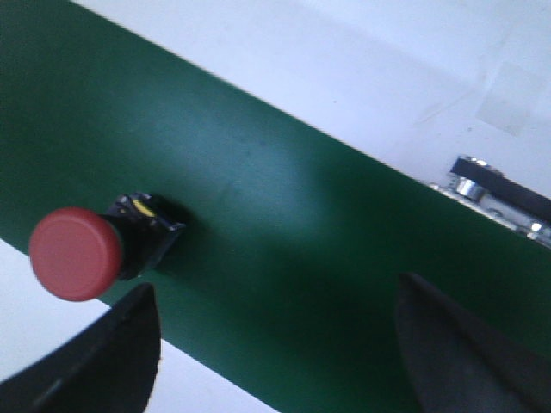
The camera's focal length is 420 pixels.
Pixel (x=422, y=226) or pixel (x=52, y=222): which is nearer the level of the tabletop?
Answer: pixel (x=422, y=226)
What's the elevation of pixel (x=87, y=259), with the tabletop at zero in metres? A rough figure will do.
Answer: 0.07 m
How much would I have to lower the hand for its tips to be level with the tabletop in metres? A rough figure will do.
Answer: 0.11 m
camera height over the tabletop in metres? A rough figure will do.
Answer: 0.22 m
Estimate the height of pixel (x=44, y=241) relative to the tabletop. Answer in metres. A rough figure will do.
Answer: 0.07 m
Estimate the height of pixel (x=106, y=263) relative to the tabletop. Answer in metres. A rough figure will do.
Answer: 0.07 m
